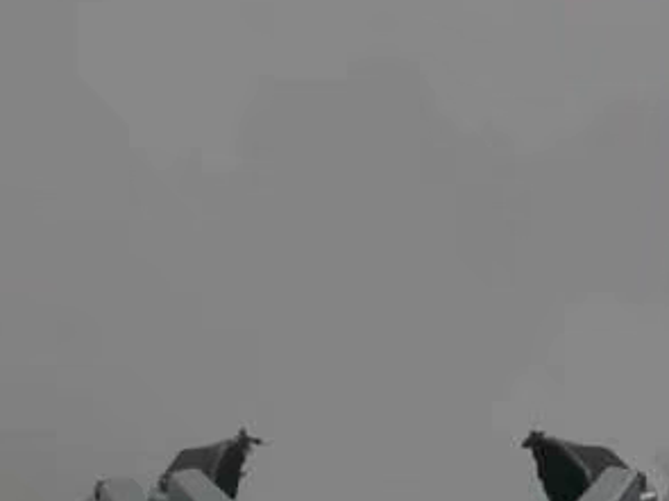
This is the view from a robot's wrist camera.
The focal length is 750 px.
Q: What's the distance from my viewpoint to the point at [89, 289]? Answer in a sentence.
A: It's about 655 mm away.
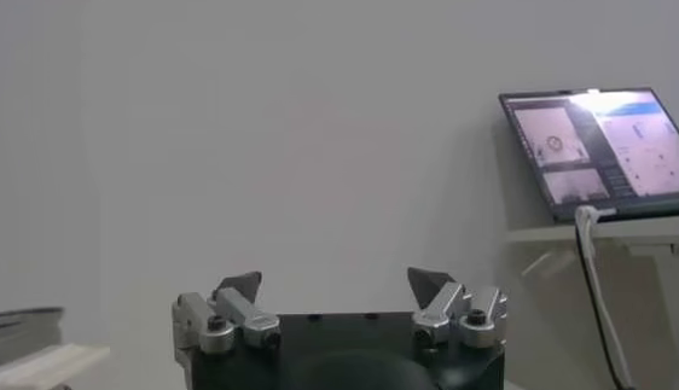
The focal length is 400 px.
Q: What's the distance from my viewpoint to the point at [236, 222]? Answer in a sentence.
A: It's about 626 mm away.
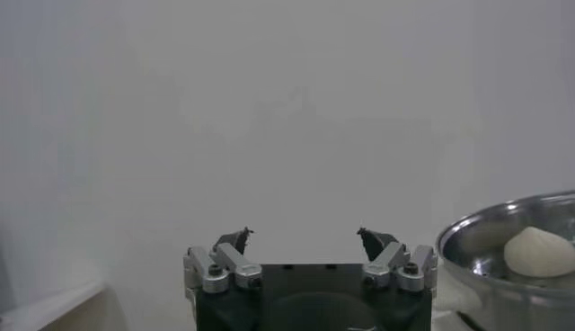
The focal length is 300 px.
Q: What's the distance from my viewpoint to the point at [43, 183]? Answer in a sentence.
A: It's about 653 mm away.
